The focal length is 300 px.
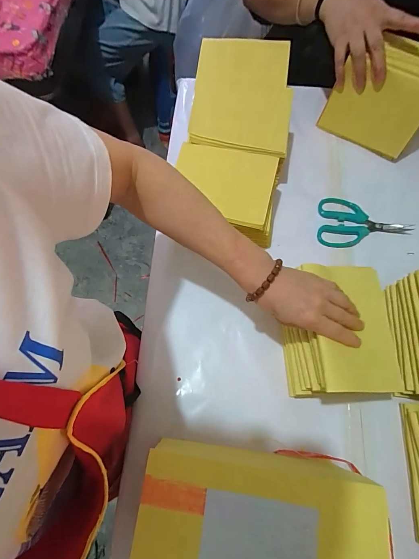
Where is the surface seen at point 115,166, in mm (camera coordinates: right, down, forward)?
(-95, -109, 301)

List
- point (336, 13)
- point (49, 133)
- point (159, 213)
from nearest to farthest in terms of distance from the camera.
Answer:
1. point (49, 133)
2. point (159, 213)
3. point (336, 13)

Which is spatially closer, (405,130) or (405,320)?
(405,320)

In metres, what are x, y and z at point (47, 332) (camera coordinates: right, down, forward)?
(-0.103, 0.035, 0.180)

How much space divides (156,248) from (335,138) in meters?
0.417

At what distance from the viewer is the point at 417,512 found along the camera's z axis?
360 millimetres

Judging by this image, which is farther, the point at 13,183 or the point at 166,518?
the point at 166,518

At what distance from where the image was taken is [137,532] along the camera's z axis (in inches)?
12.76

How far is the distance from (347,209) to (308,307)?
29.8cm

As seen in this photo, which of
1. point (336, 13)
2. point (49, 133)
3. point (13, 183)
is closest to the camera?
point (13, 183)

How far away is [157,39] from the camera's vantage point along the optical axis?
125.5 centimetres

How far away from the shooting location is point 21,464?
0.516 ft

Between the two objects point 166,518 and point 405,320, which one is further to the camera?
point 405,320

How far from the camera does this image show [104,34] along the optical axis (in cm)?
125.5

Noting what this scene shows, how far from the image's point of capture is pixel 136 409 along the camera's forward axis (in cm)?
42.2

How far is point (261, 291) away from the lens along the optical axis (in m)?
0.338

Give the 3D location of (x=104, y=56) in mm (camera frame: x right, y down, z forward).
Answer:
(-461, -948, 1351)

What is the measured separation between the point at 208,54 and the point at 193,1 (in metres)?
0.764

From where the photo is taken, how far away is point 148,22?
1.224 m

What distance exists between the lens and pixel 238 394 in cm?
42.5

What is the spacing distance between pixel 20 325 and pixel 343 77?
25.56 inches

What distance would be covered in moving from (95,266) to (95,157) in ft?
4.254

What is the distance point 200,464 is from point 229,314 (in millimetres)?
222
